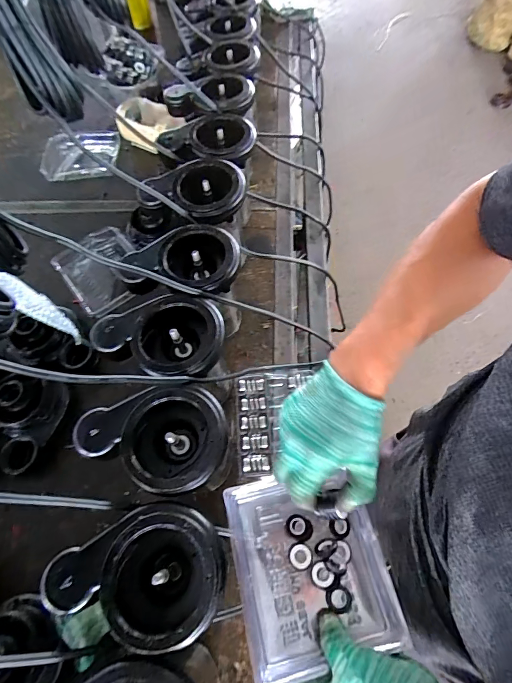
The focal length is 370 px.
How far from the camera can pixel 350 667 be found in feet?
1.037

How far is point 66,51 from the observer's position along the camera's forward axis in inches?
19.52

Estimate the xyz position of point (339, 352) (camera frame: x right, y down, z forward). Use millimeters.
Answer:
(84, 11, 377)

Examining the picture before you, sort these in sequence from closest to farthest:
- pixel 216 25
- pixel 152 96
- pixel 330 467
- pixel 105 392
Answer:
pixel 330 467
pixel 105 392
pixel 216 25
pixel 152 96

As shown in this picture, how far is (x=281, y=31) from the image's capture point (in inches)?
45.19

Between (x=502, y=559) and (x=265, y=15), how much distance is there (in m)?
1.309

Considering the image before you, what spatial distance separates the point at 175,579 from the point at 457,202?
49.8cm

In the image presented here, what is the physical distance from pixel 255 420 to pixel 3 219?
0.402 metres

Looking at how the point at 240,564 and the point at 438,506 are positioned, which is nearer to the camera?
the point at 438,506

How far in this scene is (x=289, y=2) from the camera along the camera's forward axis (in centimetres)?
113.0

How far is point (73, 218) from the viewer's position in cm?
81.0

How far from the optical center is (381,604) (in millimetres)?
376

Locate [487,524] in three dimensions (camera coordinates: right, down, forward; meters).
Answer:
(0.172, 0.137, 0.278)

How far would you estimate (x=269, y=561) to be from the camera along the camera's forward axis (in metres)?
0.403

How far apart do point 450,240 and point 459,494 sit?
0.794ft

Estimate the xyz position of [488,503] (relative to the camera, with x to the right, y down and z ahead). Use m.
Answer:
(0.172, 0.119, 0.275)

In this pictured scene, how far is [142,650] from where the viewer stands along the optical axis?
0.323m

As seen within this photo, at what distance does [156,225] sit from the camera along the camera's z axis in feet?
2.354

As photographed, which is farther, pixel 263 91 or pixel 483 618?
pixel 263 91

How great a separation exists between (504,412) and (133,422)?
0.347 m

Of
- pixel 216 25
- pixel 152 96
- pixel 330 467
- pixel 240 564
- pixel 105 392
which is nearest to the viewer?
pixel 330 467

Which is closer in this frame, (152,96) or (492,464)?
(492,464)

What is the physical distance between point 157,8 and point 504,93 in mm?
2044
